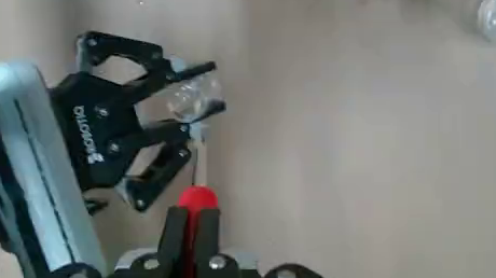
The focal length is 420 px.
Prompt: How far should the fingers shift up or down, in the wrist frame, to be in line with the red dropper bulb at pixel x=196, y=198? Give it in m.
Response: 0.012 up

